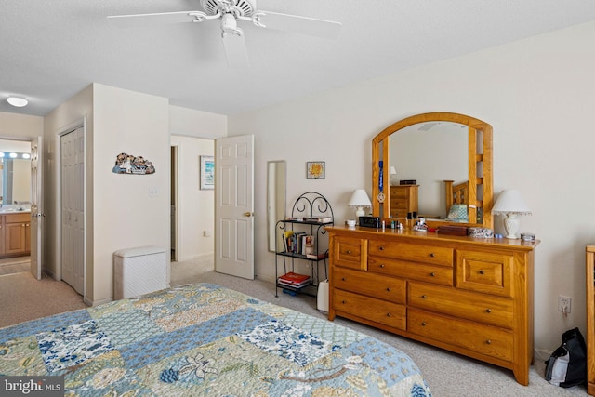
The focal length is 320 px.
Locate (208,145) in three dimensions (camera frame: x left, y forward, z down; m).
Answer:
(1.69, 6.08, -1.01)

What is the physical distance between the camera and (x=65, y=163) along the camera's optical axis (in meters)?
4.27

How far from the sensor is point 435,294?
8.00ft

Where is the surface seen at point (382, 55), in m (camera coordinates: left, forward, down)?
(-0.73, 2.73, -1.23)

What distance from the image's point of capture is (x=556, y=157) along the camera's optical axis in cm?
234

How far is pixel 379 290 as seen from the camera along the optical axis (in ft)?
9.02

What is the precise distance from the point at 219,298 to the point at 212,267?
11.6ft

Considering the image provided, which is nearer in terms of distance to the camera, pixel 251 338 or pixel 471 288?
pixel 251 338

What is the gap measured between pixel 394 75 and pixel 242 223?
2.76m

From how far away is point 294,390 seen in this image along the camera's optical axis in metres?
1.02

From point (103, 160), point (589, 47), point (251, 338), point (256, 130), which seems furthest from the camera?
point (256, 130)

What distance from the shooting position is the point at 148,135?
386cm

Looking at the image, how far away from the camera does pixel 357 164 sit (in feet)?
11.4

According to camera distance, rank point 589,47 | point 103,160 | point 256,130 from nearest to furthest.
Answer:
point 589,47, point 103,160, point 256,130

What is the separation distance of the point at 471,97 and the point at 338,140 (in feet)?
4.52

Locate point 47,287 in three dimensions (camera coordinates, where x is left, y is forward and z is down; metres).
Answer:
(3.26, 4.16, 1.17)

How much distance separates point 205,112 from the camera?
4781 mm

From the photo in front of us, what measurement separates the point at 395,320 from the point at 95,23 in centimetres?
317

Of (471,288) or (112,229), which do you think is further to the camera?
(112,229)

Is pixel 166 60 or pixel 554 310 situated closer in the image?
pixel 554 310

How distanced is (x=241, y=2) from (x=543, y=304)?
9.58 ft

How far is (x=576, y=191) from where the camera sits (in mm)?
2264

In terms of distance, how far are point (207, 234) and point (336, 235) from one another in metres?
3.70
